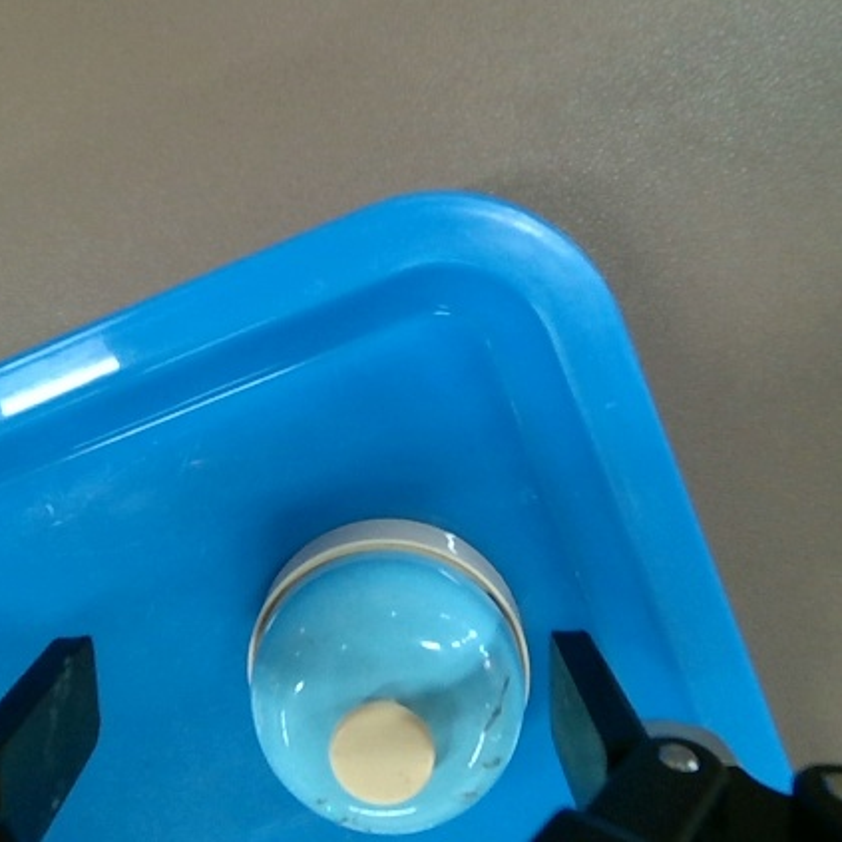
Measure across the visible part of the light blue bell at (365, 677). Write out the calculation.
True span ~ 5.9 cm
Edge pixels: (247, 677), (530, 677)
Span in pixels = 530 - 247 = 283 px
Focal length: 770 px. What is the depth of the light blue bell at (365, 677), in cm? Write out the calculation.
Distance = focal length * true span / span in pixels = 770 * 5.9 / 283 = 16.1 cm
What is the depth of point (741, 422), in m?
0.179
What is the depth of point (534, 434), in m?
0.176
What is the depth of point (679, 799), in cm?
9.6
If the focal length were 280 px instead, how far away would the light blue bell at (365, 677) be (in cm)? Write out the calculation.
Distance = focal length * true span / span in pixels = 280 * 5.9 / 283 = 5.8 cm
